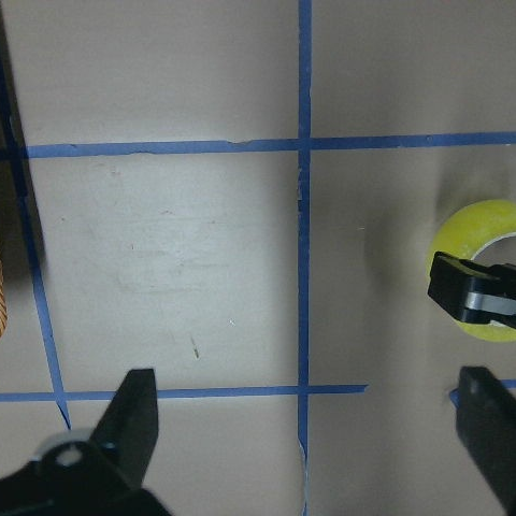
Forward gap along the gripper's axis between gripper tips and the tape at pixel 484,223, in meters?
0.244 meters

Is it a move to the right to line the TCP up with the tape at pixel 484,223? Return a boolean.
true

